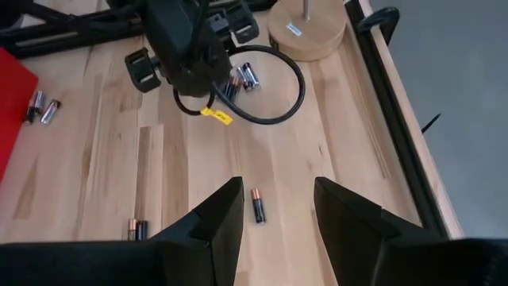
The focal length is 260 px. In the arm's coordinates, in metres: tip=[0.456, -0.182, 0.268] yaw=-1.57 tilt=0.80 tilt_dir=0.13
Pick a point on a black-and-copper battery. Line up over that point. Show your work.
Black-and-copper battery: at (259, 215)
Spot straight below the gripper: (292, 239)
Gap right in the picture ~ -0.044 m
Gap up in the picture ~ 0.031 m
Picture right, in the arm's axes = (cos(yaw), sin(yaw)) = (cos(-1.57), sin(-1.57)) = (0.001, -1.000)
Picture up, in the arm's axes = (-sin(yaw), cos(yaw)) = (1.000, 0.001)
Move = gap right * picture right + gap up * picture up = -0.044 * (0.001, -1.000) + 0.031 * (1.000, 0.001) = (0.031, 0.044) m
Target = tip + move = (0.456, -0.182) + (0.031, 0.044) = (0.487, -0.138) m
Distance to move = sqrt(0.031**2 + 0.044**2) = 0.054 m
Lined up before moving (within 0.02 m)? 0.054 >= 0.02, so no
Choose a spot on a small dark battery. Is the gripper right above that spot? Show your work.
Small dark battery: at (141, 229)
Spot straight below the gripper: (292, 239)
Gap right in the picture ~ -0.219 m
Gap up in the picture ~ 0.013 m
Picture right, in the arm's axes = (cos(yaw), sin(yaw)) = (cos(-1.57), sin(-1.57)) = (0.001, -1.000)
Picture up, in the arm's axes = (-sin(yaw), cos(yaw)) = (1.000, 0.001)
Move = gap right * picture right + gap up * picture up = -0.219 * (0.001, -1.000) + 0.013 * (1.000, 0.001) = (0.013, 0.219) m
Target = tip + move = (0.456, -0.182) + (0.013, 0.219) = (0.469, 0.037) m
Distance to move = sqrt(0.013**2 + 0.219**2) = 0.219 m
Lined up (within 0.02 m)? 0.219 >= 0.02, so no
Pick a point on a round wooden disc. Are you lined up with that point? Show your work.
Round wooden disc: at (307, 40)
Spot straight below the gripper: (292, 239)
Gap right in the picture ~ 0.042 m
Gap up in the picture ~ 0.315 m
Picture right, in the arm's axes = (cos(yaw), sin(yaw)) = (cos(-1.57), sin(-1.57)) = (0.001, -1.000)
Picture up, in the arm's axes = (-sin(yaw), cos(yaw)) = (1.000, 0.001)
Move = gap right * picture right + gap up * picture up = 0.042 * (0.001, -1.000) + 0.315 * (1.000, 0.001) = (0.315, -0.042) m
Target = tip + move = (0.456, -0.182) + (0.315, -0.042) = (0.771, -0.224) m
Distance to move = sqrt(0.315**2 + (-0.042)**2) = 0.318 m
Lined up (within 0.02 m)? 0.318 >= 0.02, so no
